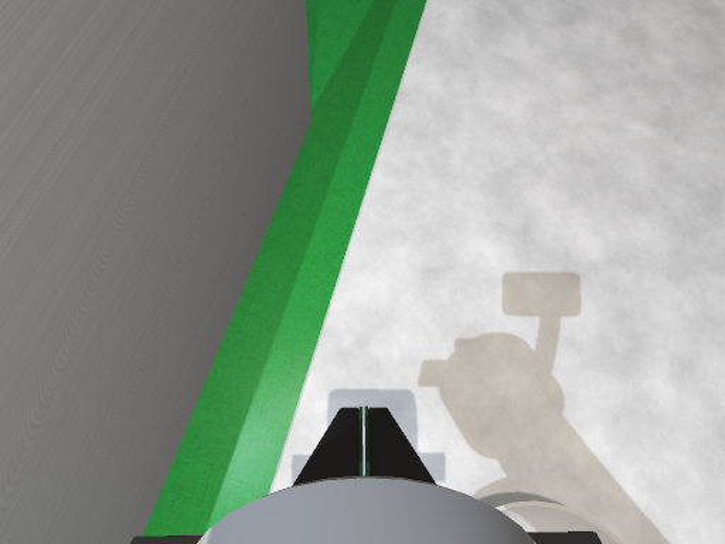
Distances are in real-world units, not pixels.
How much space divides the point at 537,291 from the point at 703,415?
190mm

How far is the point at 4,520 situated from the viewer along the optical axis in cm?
46.3

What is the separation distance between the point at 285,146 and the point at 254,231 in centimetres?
27.0

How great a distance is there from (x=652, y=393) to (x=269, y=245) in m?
1.013

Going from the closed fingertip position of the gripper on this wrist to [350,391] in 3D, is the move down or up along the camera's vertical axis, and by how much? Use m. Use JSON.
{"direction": "down", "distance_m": 0.062}

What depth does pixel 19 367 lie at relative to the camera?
1.367 ft

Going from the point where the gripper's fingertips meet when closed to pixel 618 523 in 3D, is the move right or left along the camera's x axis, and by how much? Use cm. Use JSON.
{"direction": "right", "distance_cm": 21.9}

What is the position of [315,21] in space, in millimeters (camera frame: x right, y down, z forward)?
(-184, -968, 1517)

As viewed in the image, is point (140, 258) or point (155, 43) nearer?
point (155, 43)

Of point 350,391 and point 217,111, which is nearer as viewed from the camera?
point 350,391

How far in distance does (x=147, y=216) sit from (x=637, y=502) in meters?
0.659

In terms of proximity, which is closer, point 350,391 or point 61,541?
point 350,391

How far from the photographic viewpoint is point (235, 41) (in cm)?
67.1

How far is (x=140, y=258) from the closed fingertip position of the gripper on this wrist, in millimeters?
566

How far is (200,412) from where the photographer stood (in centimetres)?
102.5

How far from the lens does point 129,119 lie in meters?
0.471

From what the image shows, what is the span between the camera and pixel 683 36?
550mm

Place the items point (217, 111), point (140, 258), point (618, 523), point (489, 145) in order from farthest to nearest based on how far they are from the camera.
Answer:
point (217, 111) → point (140, 258) → point (489, 145) → point (618, 523)

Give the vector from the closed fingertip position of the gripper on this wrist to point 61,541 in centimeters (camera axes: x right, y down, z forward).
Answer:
(-45.7, 36.4, 46.9)

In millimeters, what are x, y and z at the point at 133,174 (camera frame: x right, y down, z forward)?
(-297, -126, 509)

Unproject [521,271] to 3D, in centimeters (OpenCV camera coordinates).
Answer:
(16.5, -0.1, 40.5)

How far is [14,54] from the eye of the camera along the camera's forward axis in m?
0.318

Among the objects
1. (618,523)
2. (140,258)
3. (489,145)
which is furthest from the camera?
(140,258)

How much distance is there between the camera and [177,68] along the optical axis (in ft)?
1.753

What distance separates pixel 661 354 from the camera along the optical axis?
39.0 centimetres

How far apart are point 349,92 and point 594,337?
1285mm
